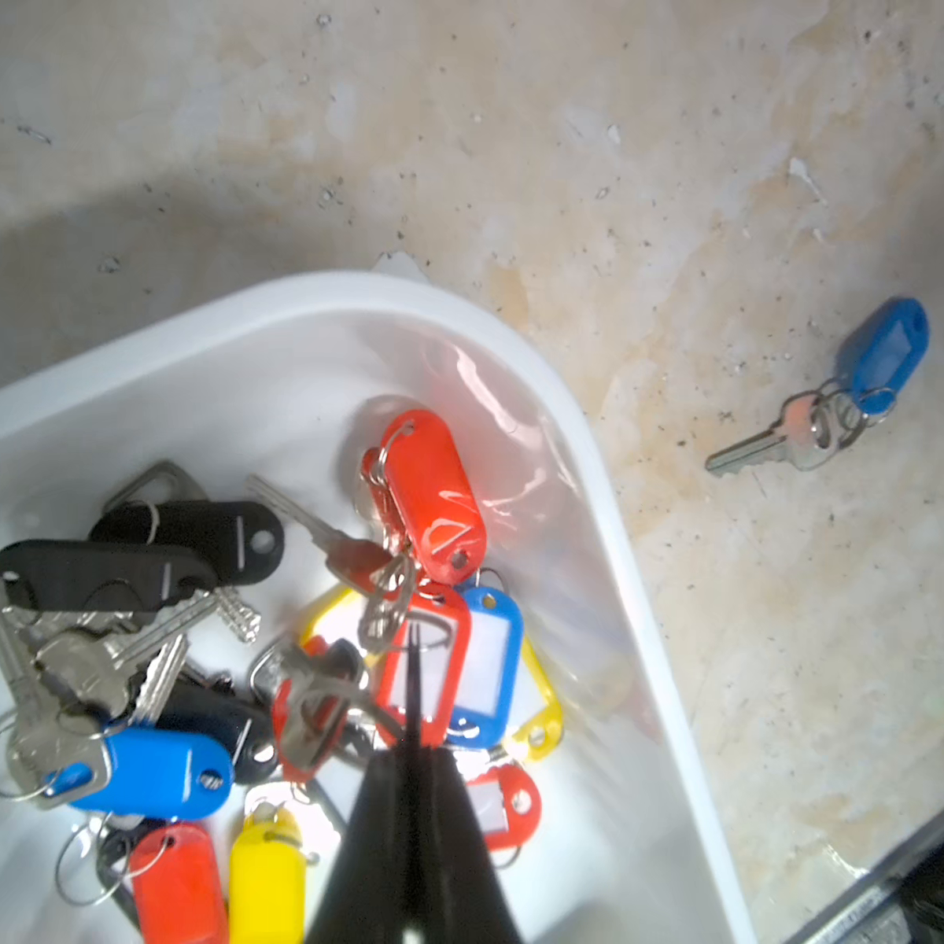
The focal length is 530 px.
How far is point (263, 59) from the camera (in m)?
0.136
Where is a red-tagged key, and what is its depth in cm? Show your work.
Position in the image: (421, 470)
Edge pixels: (399, 416), (462, 582)
Size in pixels = √((462 − 399)² + (582 − 416)²) = 178 px
Real size ≈ 4.8 cm
Depth = focal length × real size / size in pixels = 530 × 4.8 / 178 = 14.3 cm
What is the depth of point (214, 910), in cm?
14.7
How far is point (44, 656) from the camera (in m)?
0.131
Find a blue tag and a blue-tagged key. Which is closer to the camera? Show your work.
Blue tag: at (488, 673), depth ≈ 15.3 cm
Blue-tagged key: at (882, 355), depth ≈ 18.9 cm
Depths: 15.3 < 18.9
Answer: blue tag
